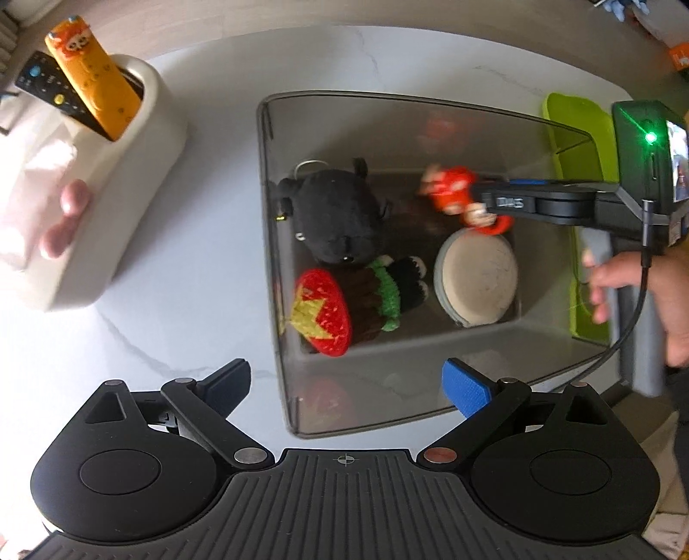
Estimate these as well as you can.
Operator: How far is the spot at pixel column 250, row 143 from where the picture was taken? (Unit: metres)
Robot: 0.332 m
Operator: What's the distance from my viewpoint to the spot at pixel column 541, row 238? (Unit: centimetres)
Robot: 36.7 cm
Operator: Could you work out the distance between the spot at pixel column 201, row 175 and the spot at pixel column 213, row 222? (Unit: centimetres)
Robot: 5.7 cm
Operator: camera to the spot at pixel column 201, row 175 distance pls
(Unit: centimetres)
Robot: 32.1 cm
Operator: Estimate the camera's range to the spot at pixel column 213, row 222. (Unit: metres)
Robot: 0.328 m
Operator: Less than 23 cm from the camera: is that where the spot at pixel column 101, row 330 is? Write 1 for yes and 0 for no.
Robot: 0
